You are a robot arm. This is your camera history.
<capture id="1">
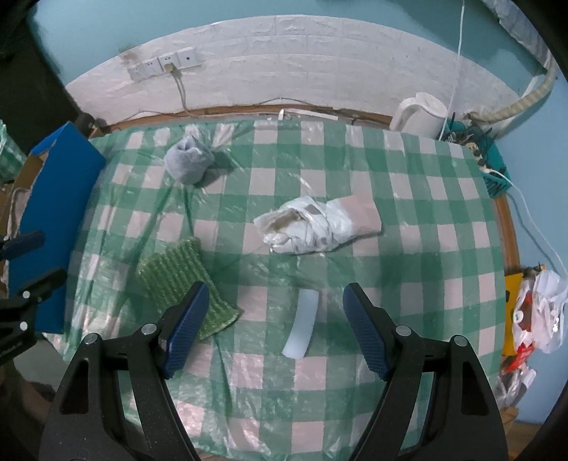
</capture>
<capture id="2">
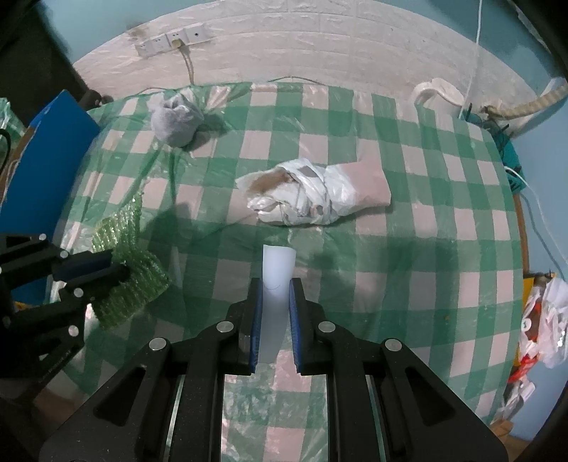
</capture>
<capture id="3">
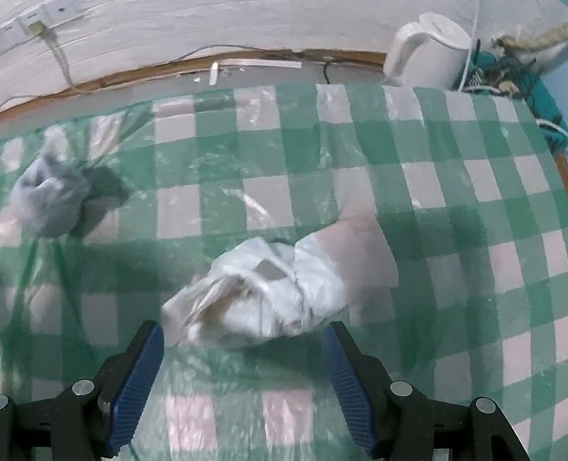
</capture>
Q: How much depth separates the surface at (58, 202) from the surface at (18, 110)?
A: 523 millimetres
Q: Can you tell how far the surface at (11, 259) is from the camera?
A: 170 millimetres
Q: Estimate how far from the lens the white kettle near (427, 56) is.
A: 498 millimetres
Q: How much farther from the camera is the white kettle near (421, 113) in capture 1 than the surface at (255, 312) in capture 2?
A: 388 millimetres
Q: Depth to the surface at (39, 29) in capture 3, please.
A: 454 millimetres
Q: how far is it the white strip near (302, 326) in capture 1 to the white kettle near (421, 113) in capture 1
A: 659 millimetres
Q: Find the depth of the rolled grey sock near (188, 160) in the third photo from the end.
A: 213 millimetres
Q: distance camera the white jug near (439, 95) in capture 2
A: 386 millimetres
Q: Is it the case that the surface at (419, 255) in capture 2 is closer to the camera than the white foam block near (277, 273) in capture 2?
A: no
